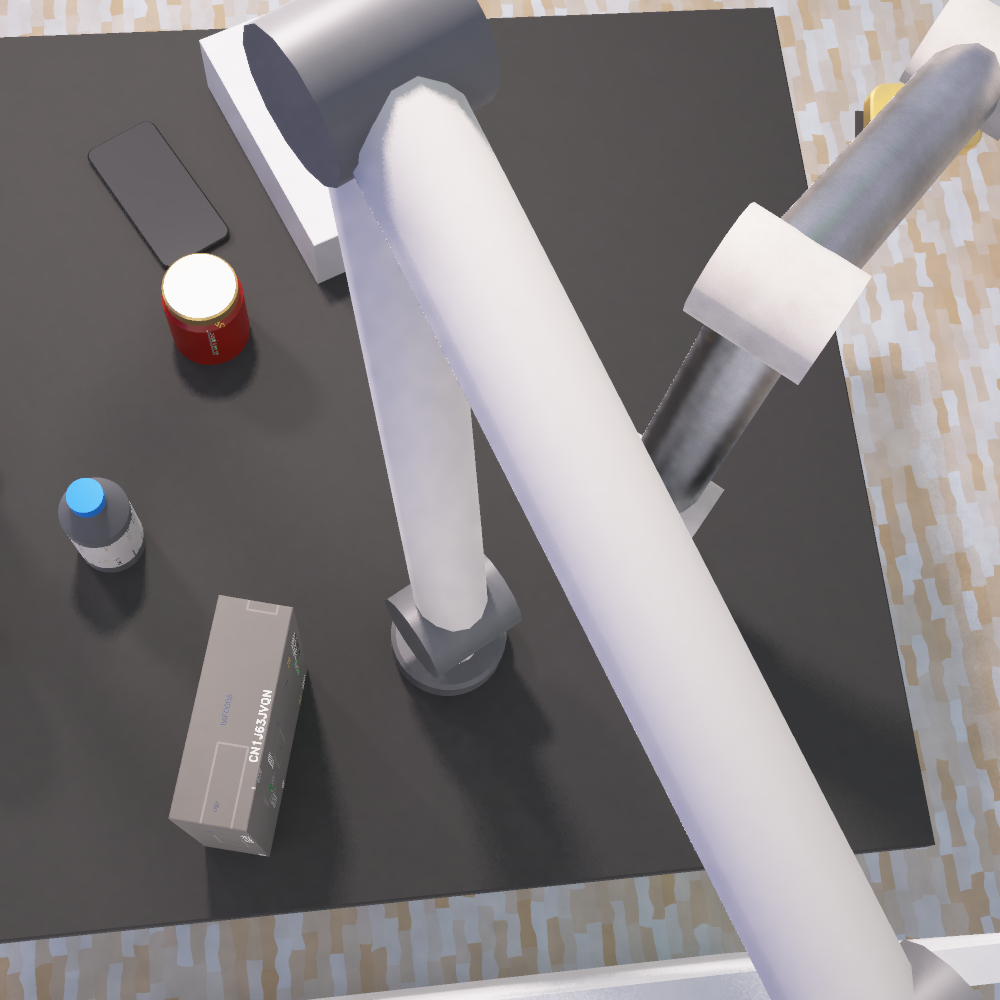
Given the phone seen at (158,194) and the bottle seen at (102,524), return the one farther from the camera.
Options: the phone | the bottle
the phone
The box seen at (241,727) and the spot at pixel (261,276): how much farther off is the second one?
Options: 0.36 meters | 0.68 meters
0.36 meters
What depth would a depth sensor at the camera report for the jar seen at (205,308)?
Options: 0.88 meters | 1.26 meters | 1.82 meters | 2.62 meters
1.26 meters
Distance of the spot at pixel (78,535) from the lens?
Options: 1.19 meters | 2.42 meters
1.19 meters
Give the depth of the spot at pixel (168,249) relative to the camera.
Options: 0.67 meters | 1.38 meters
1.38 meters
